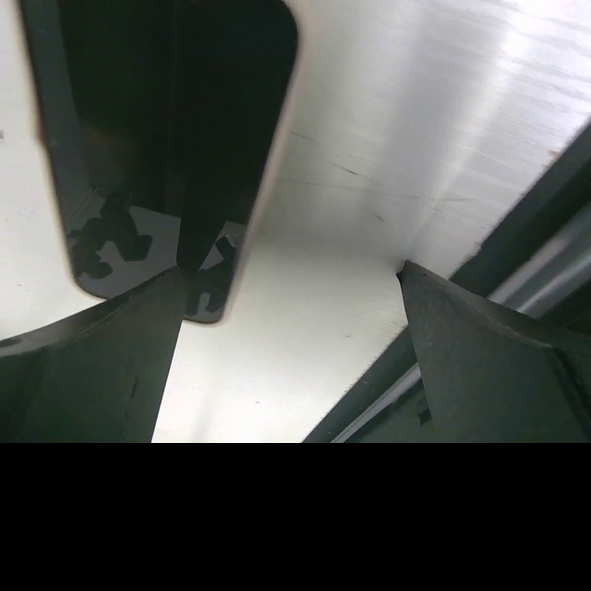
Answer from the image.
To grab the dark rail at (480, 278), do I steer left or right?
right

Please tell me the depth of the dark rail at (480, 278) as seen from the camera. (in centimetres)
approx. 14.7 cm

